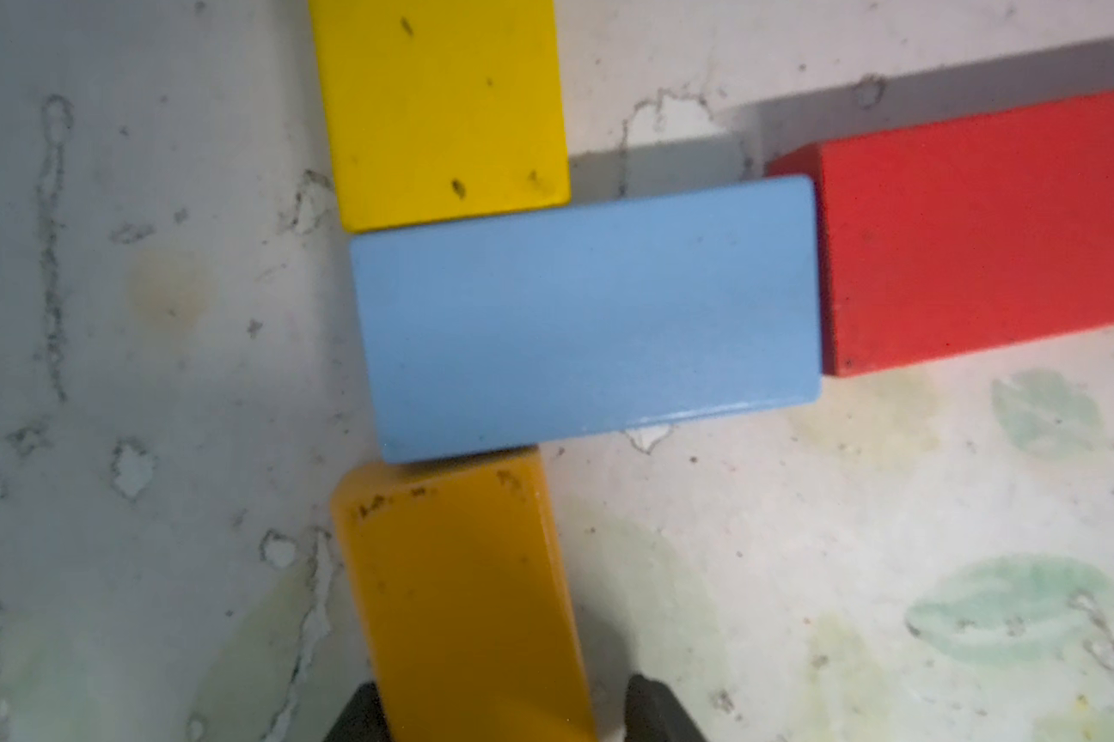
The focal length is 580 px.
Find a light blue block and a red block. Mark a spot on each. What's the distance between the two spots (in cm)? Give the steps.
Light blue block: pixel (553, 324), depth ≈ 7.5 cm
Red block: pixel (1057, 216), depth ≈ 7.6 cm
Offset across the image ≈ 6.8 cm
Depth offset = 7.6 - 7.5 = 0.1 cm
Total distance = sqrt(offset across the image^2 + depth offset^2) = sqrt(6.8^2 + 0.1^2) = 6.8 cm
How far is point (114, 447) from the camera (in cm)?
8.8
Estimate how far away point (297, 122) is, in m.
0.08
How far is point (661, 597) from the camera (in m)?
0.10
